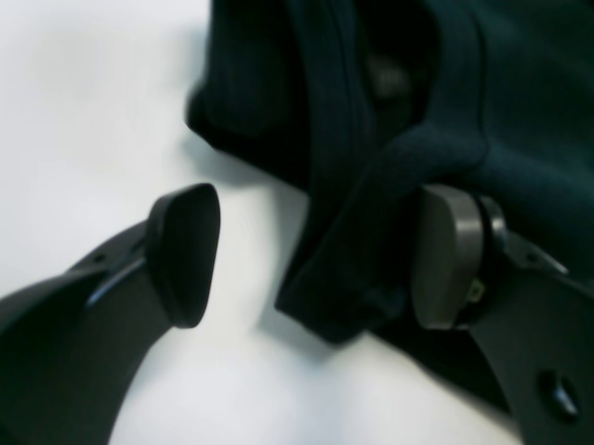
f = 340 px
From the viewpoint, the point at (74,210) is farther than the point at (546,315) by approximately 0.13 m.
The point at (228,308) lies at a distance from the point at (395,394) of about 0.09 m.
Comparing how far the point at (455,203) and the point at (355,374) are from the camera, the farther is the point at (355,374).
